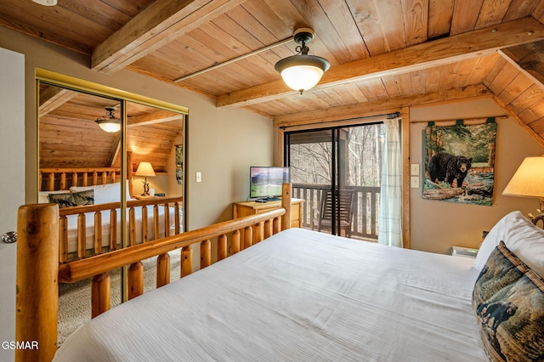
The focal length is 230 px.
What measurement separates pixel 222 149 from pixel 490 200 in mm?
3246

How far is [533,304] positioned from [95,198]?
2.70 meters

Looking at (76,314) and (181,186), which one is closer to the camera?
(76,314)

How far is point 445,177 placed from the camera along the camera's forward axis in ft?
9.20

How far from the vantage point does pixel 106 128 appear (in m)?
2.15

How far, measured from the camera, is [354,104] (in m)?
3.37

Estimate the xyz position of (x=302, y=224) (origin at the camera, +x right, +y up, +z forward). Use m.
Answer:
(0.53, -0.76, 4.04)

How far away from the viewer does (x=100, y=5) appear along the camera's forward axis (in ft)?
4.58

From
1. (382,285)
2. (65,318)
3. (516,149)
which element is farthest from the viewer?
(516,149)

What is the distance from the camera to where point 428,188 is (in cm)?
291

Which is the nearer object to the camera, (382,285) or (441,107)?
(382,285)

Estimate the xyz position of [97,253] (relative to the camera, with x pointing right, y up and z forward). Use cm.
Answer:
(-155, -64, 205)

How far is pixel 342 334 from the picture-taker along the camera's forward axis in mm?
872

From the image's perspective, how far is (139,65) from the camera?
217 cm

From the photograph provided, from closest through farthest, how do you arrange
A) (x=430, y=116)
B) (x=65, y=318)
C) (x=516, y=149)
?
(x=65, y=318), (x=516, y=149), (x=430, y=116)

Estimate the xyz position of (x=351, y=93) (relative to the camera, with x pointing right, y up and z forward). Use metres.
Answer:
(0.99, 1.10, 2.90)

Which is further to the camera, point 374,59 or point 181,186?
point 181,186

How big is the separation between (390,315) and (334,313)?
231 mm

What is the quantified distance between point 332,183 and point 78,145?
327 cm

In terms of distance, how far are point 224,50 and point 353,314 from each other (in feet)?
6.62

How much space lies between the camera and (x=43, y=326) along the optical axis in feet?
2.55

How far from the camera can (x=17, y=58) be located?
146 cm

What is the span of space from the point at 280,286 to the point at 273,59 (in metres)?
1.84
